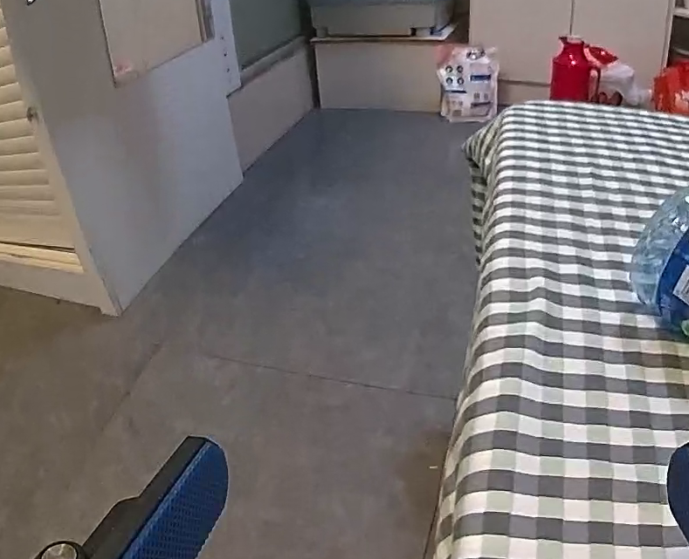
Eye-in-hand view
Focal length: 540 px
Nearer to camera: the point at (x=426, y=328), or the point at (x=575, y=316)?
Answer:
The point at (x=575, y=316).
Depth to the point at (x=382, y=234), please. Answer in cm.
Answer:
About 125.4 cm.
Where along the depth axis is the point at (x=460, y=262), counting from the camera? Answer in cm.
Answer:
About 113.9 cm.
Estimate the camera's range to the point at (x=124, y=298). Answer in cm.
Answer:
About 115.3 cm.
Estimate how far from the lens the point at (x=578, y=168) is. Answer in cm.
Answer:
About 38.1 cm.
